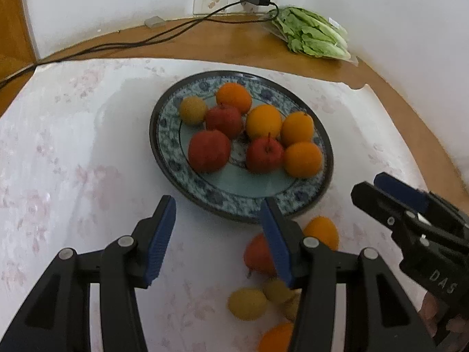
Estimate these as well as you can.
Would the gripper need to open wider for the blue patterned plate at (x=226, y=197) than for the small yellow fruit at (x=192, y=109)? Yes
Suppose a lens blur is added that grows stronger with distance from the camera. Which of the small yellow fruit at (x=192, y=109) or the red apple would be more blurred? The small yellow fruit
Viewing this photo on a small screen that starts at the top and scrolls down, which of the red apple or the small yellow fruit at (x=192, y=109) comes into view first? The small yellow fruit
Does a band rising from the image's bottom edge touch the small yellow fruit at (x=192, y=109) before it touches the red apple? No
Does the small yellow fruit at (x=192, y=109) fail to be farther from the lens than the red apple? No
